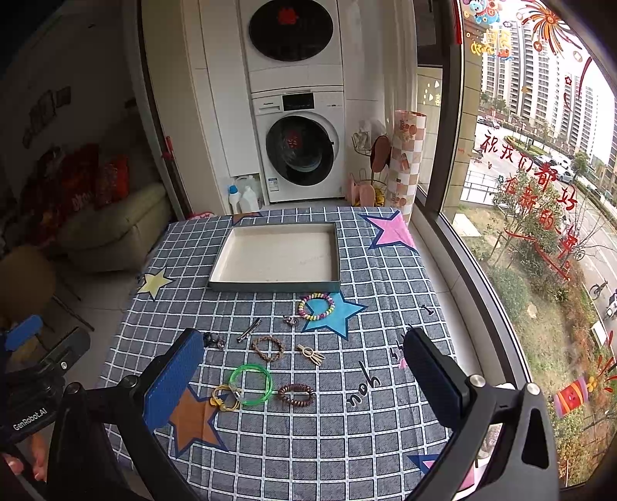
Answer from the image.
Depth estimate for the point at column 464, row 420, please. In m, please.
0.048

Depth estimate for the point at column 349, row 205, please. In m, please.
1.723

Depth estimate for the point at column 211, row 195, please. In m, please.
1.407

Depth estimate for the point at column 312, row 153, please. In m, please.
1.400

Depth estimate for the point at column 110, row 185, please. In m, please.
1.284

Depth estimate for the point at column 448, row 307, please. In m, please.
1.082

